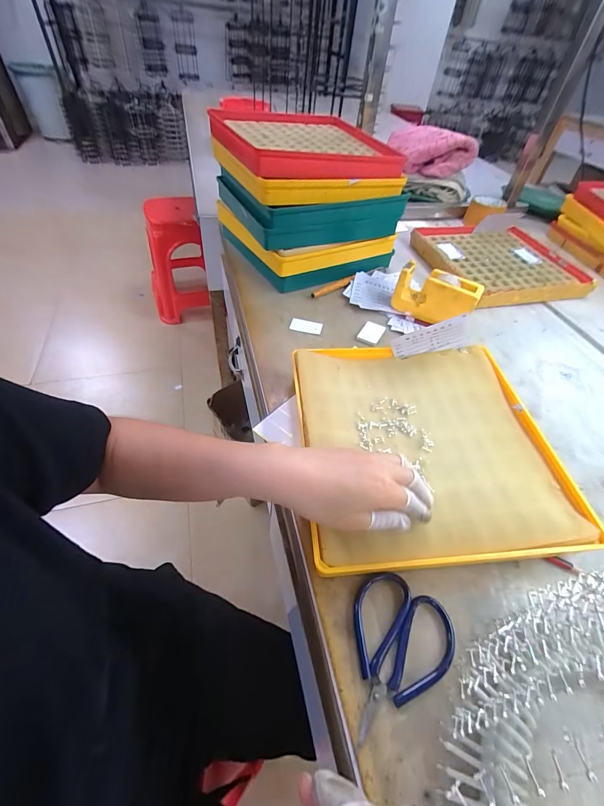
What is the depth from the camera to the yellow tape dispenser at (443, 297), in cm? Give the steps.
Edges: (396, 284), (473, 311)
Physical size parallel to the image plane ≈ 13.8 cm
Apparent size = √((473 - 396)² + (311 - 284)²) = 82 px
Focal length ≈ 340 px
Distance from the camera = focal length × physical size / apparent size = 340 × 13.8 / 82 = 57.2 cm
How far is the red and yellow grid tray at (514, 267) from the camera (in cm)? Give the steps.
Edges: (410, 233), (595, 284)
Physical size parallel to the image plane ≈ 41.3 cm
Apparent size = √((595 - 410)² + (284 - 233)²) = 192 px
Distance from the camera = focal length × physical size / apparent size = 340 × 41.3 / 192 = 73.1 cm
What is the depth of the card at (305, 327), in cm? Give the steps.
Edges: (290, 323), (322, 330)
Physical size parallel to the image plane ≈ 5.4 cm
Apparent size = √((322 - 290)² + (330 - 323)²) = 33 px
Distance from the camera = focal length × physical size / apparent size = 340 × 5.4 / 33 = 55.6 cm
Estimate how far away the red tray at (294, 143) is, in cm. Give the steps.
Edges: (218, 142), (400, 153)
Physical size parallel to the image plane ≈ 32.8 cm
Apparent size = √((400 - 218)² + (153 - 142)²) = 182 px
Distance from the camera = focal length × physical size / apparent size = 340 × 32.8 / 182 = 61.3 cm
